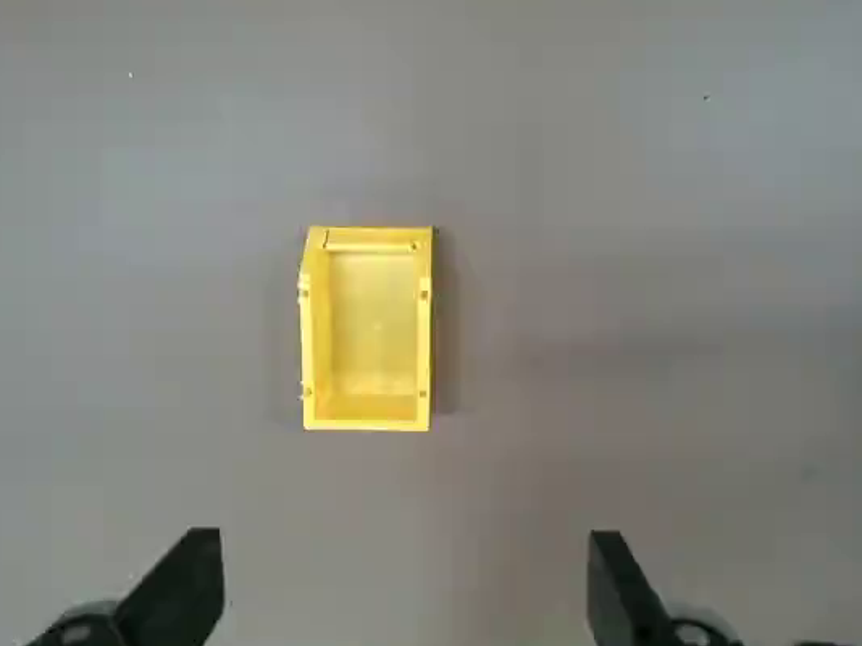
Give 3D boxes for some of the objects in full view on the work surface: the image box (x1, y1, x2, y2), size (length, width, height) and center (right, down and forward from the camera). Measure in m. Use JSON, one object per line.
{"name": "yellow plastic bin", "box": [299, 226, 433, 431], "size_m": [0.178, 0.113, 0.078], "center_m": [-0.057, 0.003, 0.588]}

